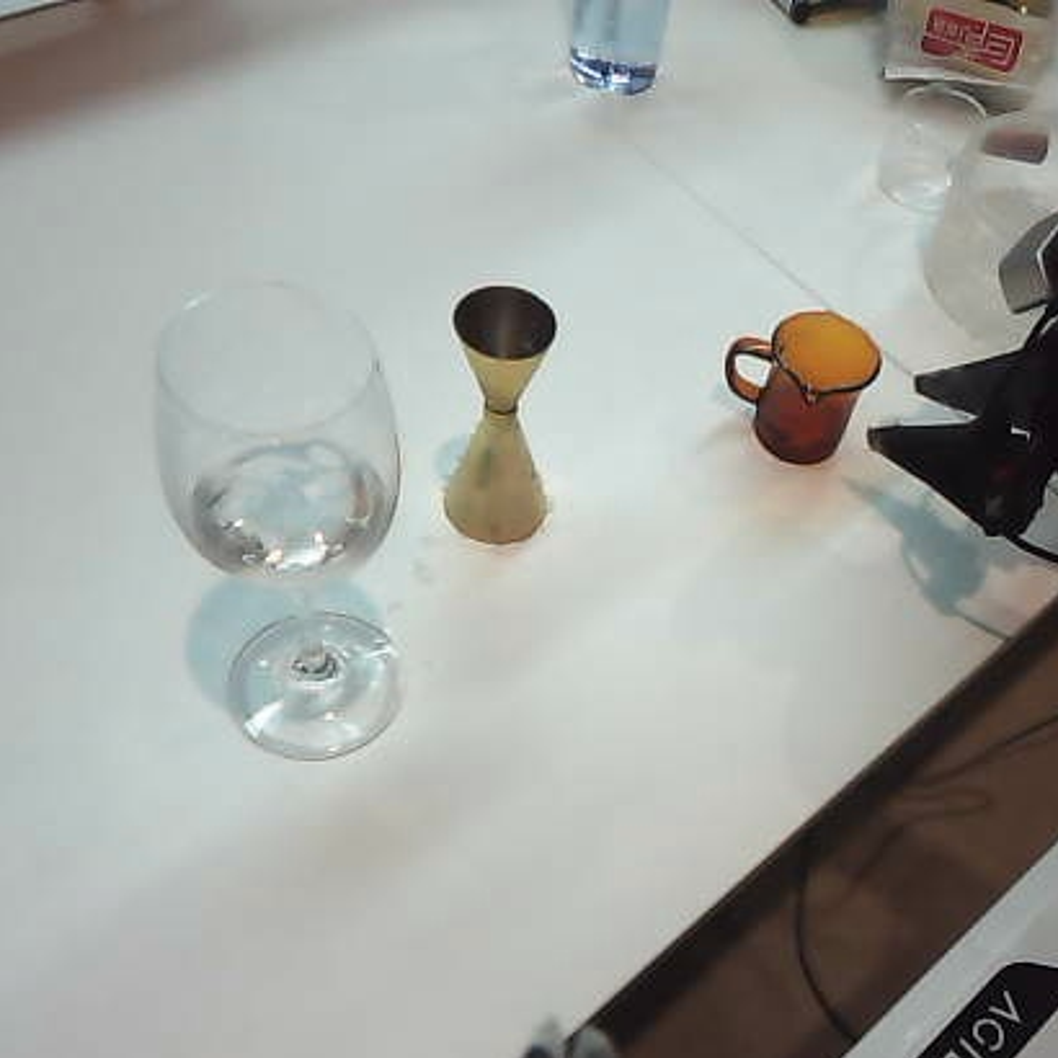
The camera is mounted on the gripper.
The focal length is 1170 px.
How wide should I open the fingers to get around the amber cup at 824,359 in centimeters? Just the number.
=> 7.2
